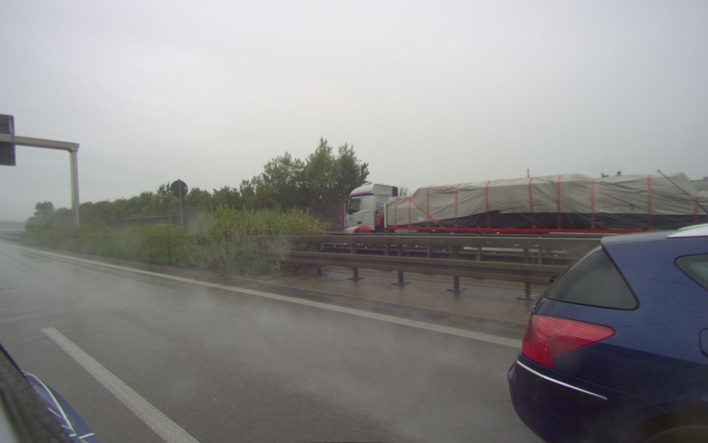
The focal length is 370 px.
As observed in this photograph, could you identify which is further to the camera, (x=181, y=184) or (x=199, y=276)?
(x=181, y=184)

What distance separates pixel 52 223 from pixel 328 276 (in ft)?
122

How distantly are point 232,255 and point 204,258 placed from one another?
5.99 feet

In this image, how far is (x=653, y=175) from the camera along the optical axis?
39.4 ft

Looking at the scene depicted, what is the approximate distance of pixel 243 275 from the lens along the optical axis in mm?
11232

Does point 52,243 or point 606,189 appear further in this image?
point 52,243

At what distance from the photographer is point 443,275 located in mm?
7110

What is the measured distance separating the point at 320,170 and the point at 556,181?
3299 cm

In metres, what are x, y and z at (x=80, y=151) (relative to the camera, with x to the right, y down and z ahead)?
(-22.11, -5.50, 30.31)

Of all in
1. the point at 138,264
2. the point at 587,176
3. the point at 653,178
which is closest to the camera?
the point at 653,178

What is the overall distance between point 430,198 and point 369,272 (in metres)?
9.93

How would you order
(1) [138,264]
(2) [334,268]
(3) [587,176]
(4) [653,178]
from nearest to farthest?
(2) [334,268] → (4) [653,178] → (3) [587,176] → (1) [138,264]

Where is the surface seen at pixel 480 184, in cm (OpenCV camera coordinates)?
(569, -148, 1583)

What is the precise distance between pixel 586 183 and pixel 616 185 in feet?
2.87

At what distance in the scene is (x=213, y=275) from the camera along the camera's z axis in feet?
38.9

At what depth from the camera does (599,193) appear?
1257 cm

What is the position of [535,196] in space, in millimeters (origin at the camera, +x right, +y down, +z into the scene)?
(7063, -863, 13923)

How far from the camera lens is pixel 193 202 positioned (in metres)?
63.9

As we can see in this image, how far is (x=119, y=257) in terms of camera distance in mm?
17448

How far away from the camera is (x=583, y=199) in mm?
12888

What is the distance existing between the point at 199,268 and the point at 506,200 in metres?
11.9

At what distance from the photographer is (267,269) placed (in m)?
12.2

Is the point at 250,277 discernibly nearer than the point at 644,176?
Yes
